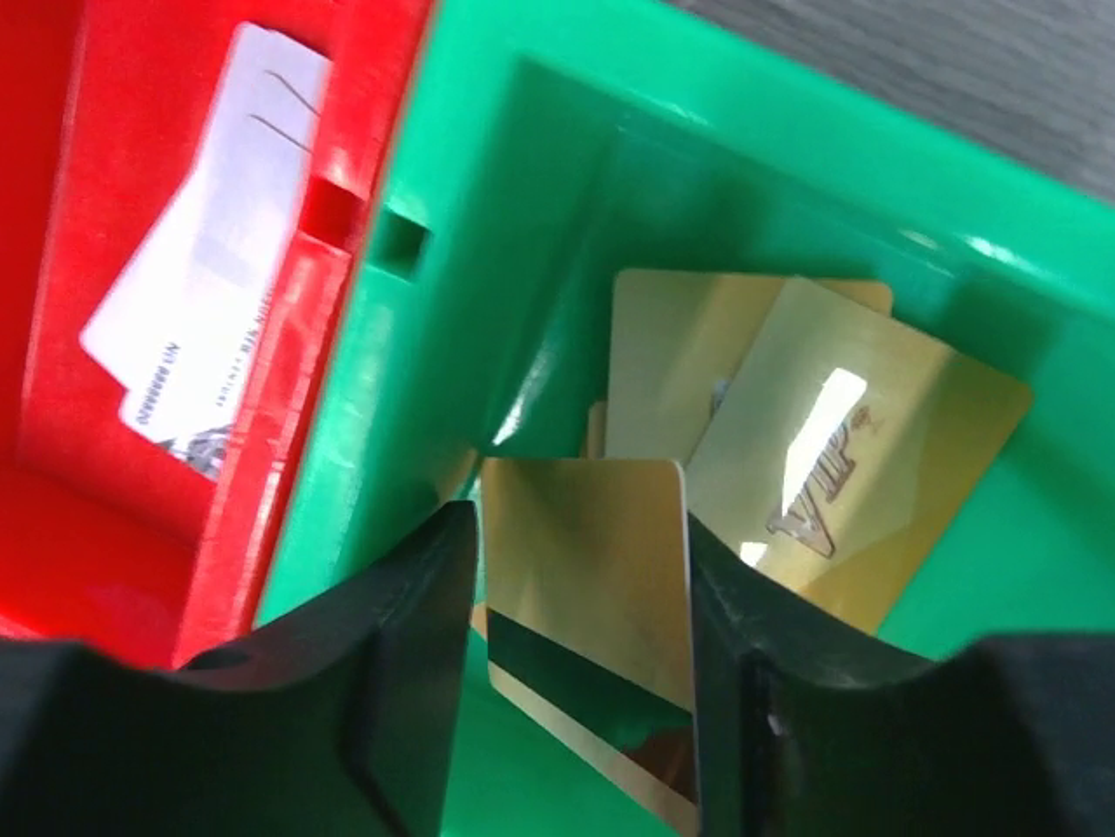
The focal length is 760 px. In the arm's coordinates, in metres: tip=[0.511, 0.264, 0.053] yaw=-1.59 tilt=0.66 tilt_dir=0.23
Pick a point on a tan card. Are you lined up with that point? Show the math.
Tan card: at (864, 419)
Where the gripper would land if lowered straight down: (560, 519)
Gap right in the picture ≈ 0.059 m
Gap up in the picture ≈ 0.019 m
Picture right, in the arm's axes = (cos(yaw), sin(yaw)) = (cos(-1.59), sin(-1.59)) = (-0.019, -1.000)
Picture up, in the arm's axes = (-sin(yaw), cos(yaw)) = (1.000, -0.019)
Move = gap right × picture right + gap up × picture up = 0.059 × (-0.019, -1.000) + 0.019 × (1.000, -0.019) = (0.018, -0.059) m
New position = tip + move = (0.511, 0.264) + (0.018, -0.059) = (0.529, 0.205) m
Length of the move = √(0.018² + (-0.059)²) = 0.062 m
Lined up (within 0.02 m)? 0.062 ≥ 0.02, so no
